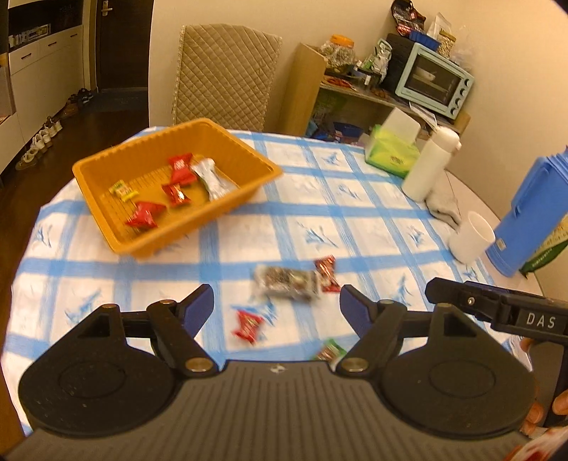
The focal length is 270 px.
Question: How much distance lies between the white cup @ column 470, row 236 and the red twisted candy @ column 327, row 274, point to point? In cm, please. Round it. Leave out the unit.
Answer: 32

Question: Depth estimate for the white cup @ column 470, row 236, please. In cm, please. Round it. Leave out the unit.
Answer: 41

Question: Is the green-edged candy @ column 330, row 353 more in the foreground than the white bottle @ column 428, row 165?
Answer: yes

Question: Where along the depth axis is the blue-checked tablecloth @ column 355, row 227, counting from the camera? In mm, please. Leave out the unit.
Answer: 454

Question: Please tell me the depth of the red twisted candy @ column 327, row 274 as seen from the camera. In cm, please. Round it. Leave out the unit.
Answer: 35

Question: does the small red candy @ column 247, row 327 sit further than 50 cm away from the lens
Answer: no

